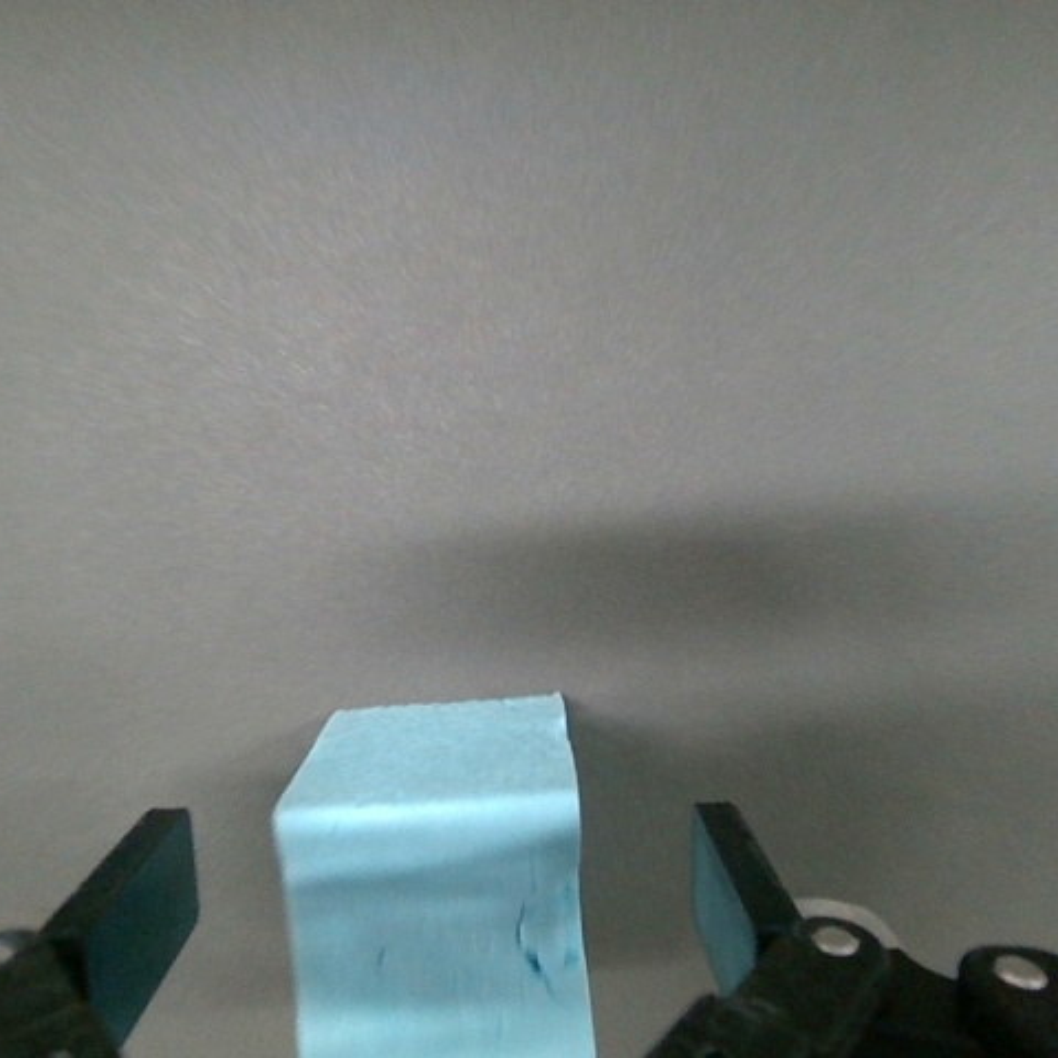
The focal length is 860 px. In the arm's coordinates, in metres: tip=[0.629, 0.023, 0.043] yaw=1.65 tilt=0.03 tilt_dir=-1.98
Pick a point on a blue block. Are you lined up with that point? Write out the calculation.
Blue block: at (428, 821)
Spot straight below the gripper: (447, 861)
Gap right in the picture ≈ -0.002 m
Gap up in the picture ≈ 0.013 m
Picture right, in the arm's axes = (cos(yaw), sin(yaw)) = (cos(1.65), sin(1.65)) = (-0.079, 0.997)
Picture up, in the arm's axes = (-sin(yaw), cos(yaw)) = (-0.997, -0.079)
Move = gap right · picture right + gap up · picture up = -0.002 · (-0.079, 0.997) + 0.013 · (-0.997, -0.079) = (-0.013, -0.003) m
Target = tip + move = (0.629, 0.023) + (-0.013, -0.003) = (0.616, 0.020) m
Distance to move = √((-0.013)² + (-0.003)²) = 0.013 m
Lined up (within 0.02 m)? 0.013 < 0.02, so yes
